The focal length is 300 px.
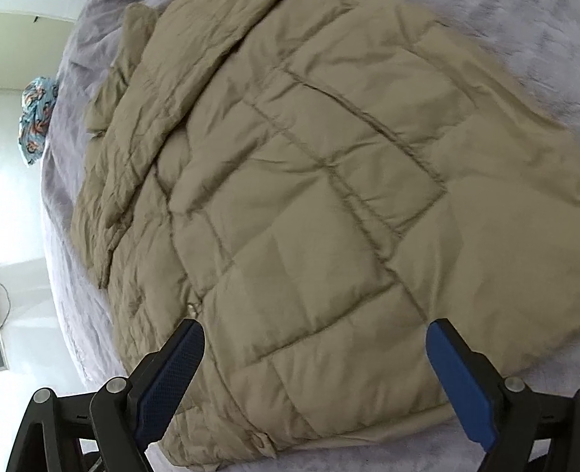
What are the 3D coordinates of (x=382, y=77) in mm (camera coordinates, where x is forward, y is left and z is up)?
(155, -54, 96)

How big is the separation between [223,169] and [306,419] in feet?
0.620

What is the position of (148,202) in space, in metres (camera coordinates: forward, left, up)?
(0.308, 0.160, 0.038)

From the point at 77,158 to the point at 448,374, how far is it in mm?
786

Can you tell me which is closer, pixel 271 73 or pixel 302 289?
pixel 302 289

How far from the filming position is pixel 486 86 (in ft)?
0.377

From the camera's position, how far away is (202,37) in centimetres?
23.3

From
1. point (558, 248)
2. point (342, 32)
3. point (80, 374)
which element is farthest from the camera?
point (80, 374)

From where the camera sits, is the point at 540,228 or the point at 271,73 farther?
the point at 271,73

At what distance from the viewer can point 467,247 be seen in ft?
0.416

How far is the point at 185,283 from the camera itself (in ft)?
0.822

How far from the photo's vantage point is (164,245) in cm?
27.0

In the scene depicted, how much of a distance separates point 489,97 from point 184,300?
10.64 inches

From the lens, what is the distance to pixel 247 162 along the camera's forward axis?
20.9 centimetres

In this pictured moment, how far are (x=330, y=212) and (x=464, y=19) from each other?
6.67 inches

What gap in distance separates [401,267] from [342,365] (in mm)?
65

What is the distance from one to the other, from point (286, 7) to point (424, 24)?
0.119 m

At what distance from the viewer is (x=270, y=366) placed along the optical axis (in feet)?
0.617

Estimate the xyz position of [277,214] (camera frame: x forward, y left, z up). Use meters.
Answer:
(0.191, 0.008, 0.014)

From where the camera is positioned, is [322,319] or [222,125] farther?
[222,125]

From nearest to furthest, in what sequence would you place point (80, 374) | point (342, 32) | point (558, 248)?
point (558, 248) < point (342, 32) < point (80, 374)

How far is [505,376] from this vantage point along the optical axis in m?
0.104

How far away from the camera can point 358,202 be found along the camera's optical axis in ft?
0.531
